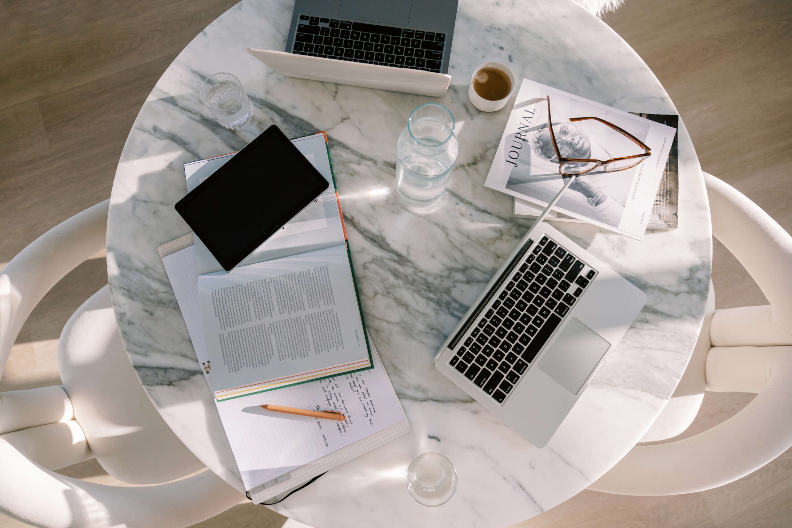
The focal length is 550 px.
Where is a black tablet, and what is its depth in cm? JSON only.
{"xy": [250, 196], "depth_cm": 95.6}
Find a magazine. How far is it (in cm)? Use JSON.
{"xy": [580, 141], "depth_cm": 99.4}
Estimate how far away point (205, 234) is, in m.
0.948
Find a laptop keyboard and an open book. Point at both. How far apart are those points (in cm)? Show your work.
Laptop keyboard: at (519, 316), depth ≈ 91.9 cm
Open book: at (282, 297), depth ≈ 92.4 cm
Offset across the image ≈ 39.6 cm
Depth offset = 92.4 - 91.9 = 0.5 cm
Total distance = √(offset across the image² + depth offset²) = √(39.6² + 0.5²) = 39.6 cm
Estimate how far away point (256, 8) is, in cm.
104.4
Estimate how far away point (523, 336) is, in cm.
91.4
